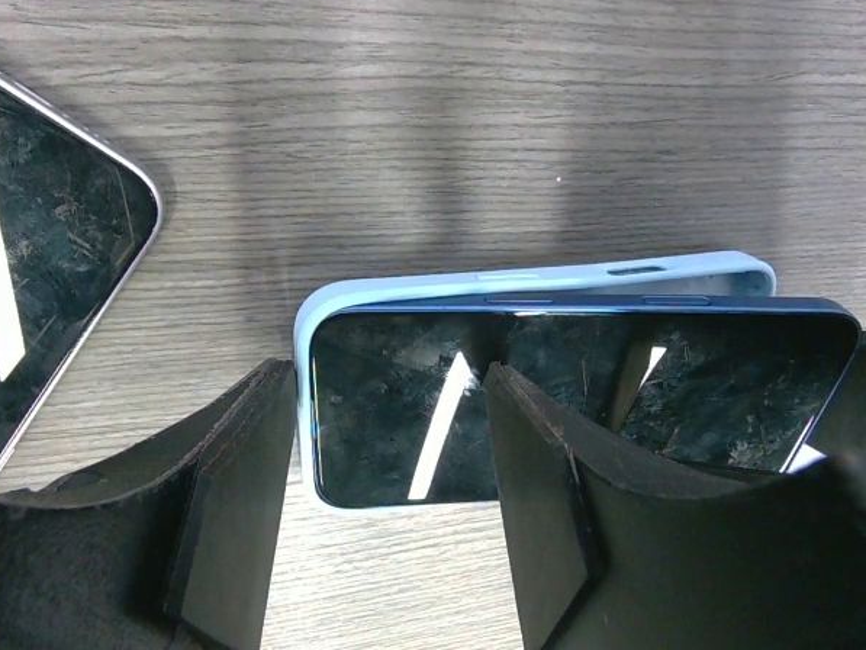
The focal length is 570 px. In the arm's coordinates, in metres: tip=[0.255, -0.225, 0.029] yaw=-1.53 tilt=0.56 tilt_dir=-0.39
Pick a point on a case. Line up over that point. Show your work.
Case: pixel (736, 273)
Going straight down, the gripper lands at: (390, 374)
Offset right in the image ≈ 0.111 m
Offset up in the image ≈ 0.016 m
Image right, in the arm's axes = (cos(yaw), sin(yaw)) = (cos(-1.53), sin(-1.53)) = (0.041, -0.999)
Image up, in the arm's axes = (-sin(yaw), cos(yaw)) = (0.999, 0.041)
Move = offset right × image right + offset up × image up = 0.111 × (0.041, -0.999) + 0.016 × (0.999, 0.041) = (0.021, -0.110) m
Goal = tip + move = (0.255, -0.225) + (0.021, -0.110) = (0.276, -0.335) m
Length of the move = √(0.021² + (-0.110)²) = 0.112 m
Already lined up (within 0.02 m)? 0.112 ≥ 0.02, so no
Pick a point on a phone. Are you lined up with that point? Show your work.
Phone: pixel (48, 215)
Going straight down, the gripper lands at: (390, 374)
Offset right in the image ≈ -0.075 m
Offset up in the image ≈ 0.044 m
Image right, in the arm's axes = (cos(yaw), sin(yaw)) = (cos(-1.53), sin(-1.53)) = (0.041, -0.999)
Image up, in the arm's axes = (-sin(yaw), cos(yaw)) = (0.999, 0.041)
Move = offset right × image right + offset up × image up = -0.075 × (0.041, -0.999) + 0.044 × (0.999, 0.041) = (0.041, 0.077) m
Goal = tip + move = (0.255, -0.225) + (0.041, 0.077) = (0.296, -0.148) m
Length of the move = √(0.041² + 0.077²) = 0.087 m
Lined up (within 0.02 m)? 0.087 ≥ 0.02, so no
